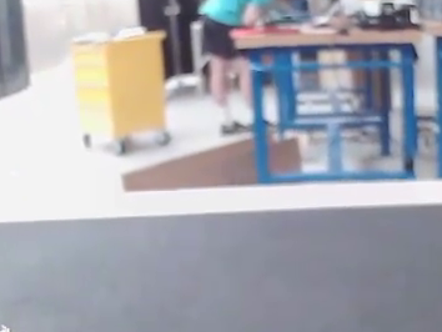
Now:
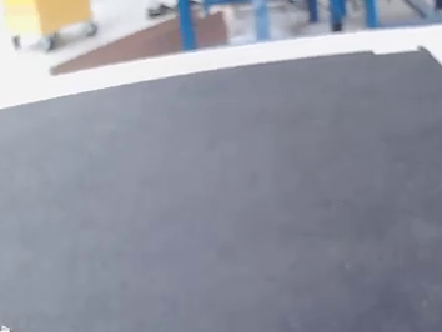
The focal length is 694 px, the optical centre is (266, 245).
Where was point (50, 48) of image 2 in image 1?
[122, 151]
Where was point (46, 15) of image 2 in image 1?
[120, 117]
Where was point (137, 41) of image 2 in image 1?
[210, 160]
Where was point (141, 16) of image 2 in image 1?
[215, 132]
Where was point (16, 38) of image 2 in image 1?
[87, 136]
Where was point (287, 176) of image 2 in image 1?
[363, 329]
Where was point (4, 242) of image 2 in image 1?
out of view
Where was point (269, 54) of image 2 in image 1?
[345, 197]
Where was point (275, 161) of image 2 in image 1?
[351, 313]
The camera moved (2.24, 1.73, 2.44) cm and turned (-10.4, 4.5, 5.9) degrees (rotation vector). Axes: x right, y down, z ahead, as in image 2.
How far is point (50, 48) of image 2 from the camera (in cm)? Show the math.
Same point in image 1: (122, 151)
Lens distortion: too large to triangulate
Estimated depth ~ 449.1 cm
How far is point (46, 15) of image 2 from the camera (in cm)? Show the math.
Same point in image 1: (120, 117)
Lens distortion: too large to triangulate
Estimated depth ~ 442.6 cm
